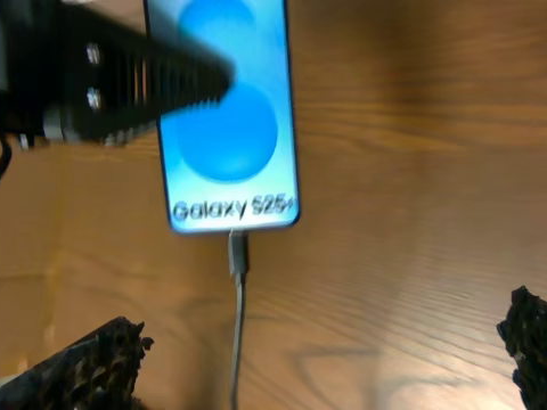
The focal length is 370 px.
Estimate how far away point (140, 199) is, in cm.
59.7
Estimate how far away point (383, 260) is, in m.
0.333
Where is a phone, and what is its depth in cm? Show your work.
Pixel: (228, 138)
Endpoints: (161, 117), (291, 108)
Apparent size = √((291 − 161)² + (117 − 108)²) = 130 px
Real size ≈ 6.9 cm
Depth = focal length × real size ÷ apparent size = 370 × 6.9 ÷ 130 = 19.6 cm
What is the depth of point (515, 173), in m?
0.272
